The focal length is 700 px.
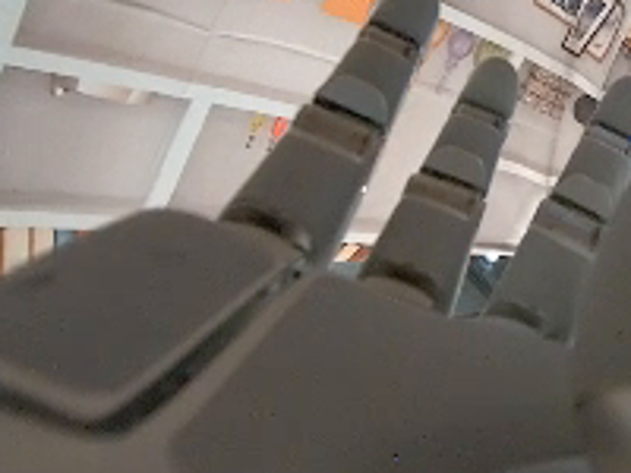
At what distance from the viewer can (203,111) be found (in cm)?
78.2

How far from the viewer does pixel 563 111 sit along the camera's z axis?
104.0cm

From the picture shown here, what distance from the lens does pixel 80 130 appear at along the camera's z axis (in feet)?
2.445

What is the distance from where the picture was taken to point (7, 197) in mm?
760

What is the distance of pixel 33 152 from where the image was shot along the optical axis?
0.740m

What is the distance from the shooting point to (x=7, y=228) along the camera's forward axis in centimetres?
78.0

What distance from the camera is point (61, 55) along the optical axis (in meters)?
0.693

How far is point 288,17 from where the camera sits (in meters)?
0.749

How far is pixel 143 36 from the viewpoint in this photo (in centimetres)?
70.8
